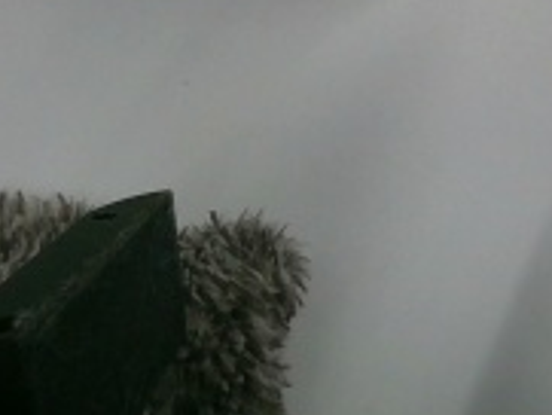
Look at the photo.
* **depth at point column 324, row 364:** 5.5 inches
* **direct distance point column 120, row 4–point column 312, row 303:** 3.7 inches
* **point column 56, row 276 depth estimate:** 3.0 inches
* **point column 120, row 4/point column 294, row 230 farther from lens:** point column 120, row 4
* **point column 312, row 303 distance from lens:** 5.7 inches
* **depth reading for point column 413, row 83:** 6.5 inches
